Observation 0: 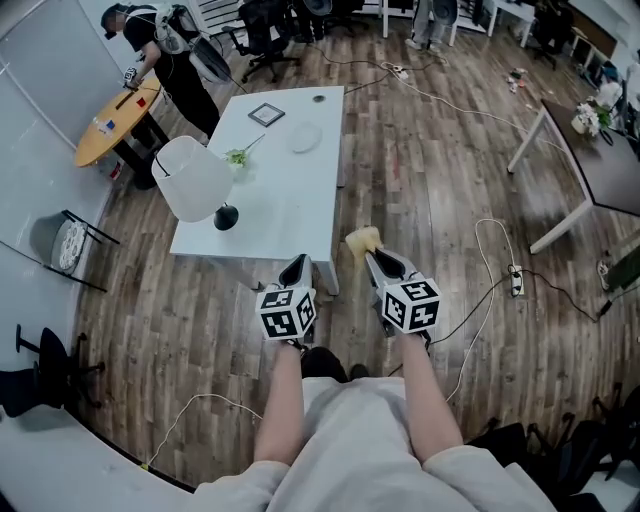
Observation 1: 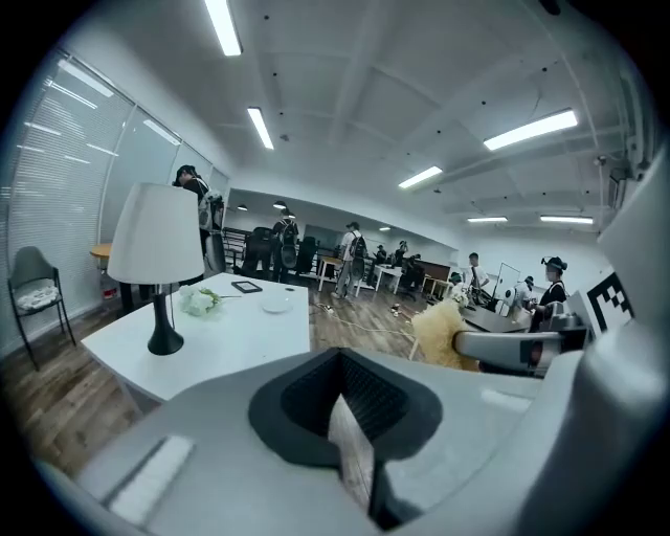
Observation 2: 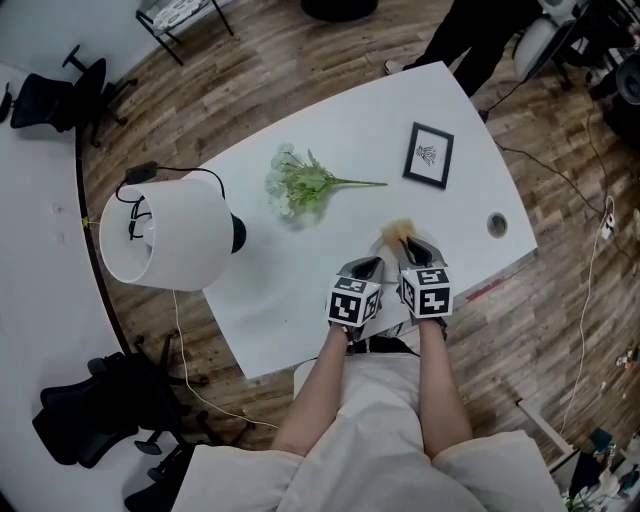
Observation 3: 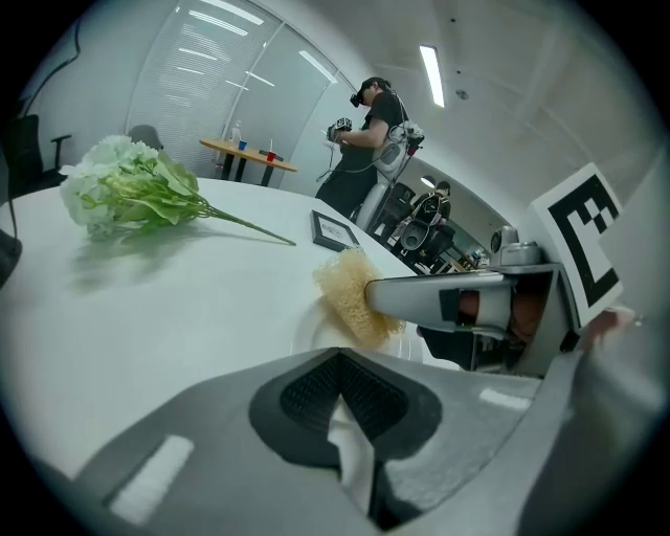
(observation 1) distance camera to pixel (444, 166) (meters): 2.86
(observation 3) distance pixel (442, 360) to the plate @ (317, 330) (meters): 0.20
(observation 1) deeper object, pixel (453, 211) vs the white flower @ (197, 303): pixel (453, 211)
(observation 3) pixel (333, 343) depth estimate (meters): 0.13
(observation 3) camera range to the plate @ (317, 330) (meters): 0.14
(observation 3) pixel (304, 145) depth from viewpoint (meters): 2.07
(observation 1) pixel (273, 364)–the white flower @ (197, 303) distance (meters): 0.50
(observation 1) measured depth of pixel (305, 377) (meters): 0.07
